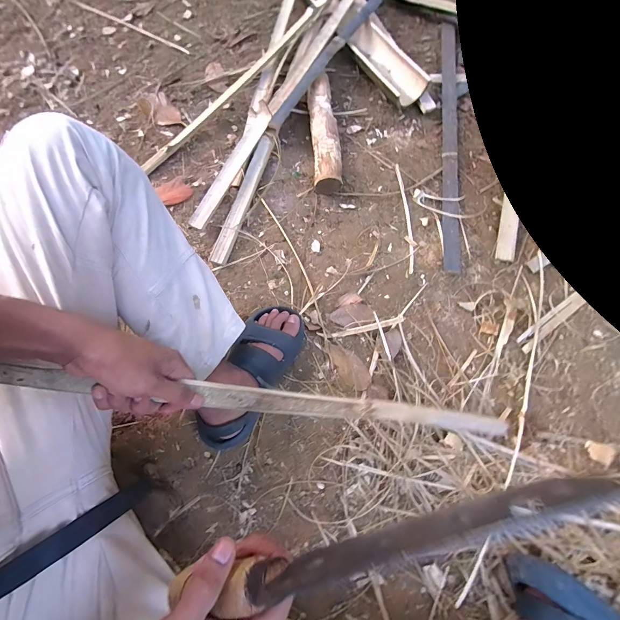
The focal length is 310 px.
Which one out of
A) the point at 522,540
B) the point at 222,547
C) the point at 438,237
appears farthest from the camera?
the point at 438,237

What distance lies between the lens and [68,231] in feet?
1.081

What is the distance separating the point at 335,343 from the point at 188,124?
616 mm

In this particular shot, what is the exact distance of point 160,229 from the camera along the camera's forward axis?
1.335ft

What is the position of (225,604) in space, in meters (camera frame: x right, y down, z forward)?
(-0.059, 0.206, 0.217)

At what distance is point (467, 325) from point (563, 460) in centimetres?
28.4

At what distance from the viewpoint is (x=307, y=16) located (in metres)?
0.762

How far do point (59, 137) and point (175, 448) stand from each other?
1.579 ft

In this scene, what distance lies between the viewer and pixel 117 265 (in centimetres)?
36.4

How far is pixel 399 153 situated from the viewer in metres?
0.747

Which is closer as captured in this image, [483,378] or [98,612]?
[98,612]

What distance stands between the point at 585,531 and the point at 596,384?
0.261 metres

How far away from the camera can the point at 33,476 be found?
303mm

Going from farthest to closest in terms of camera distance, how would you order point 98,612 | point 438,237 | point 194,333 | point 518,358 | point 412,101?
point 412,101 > point 438,237 > point 518,358 > point 194,333 > point 98,612

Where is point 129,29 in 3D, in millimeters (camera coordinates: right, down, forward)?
(-489, -760, 840)

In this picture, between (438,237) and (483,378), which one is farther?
(438,237)

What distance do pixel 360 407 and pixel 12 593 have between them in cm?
37.6

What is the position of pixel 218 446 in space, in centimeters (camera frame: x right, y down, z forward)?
(-15.1, 22.7, 51.5)

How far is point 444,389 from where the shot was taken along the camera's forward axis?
1.930ft

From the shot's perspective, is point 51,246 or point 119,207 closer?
point 51,246

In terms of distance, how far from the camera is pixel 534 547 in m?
0.494

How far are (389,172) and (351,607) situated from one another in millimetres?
835

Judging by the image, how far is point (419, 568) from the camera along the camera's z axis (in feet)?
1.633
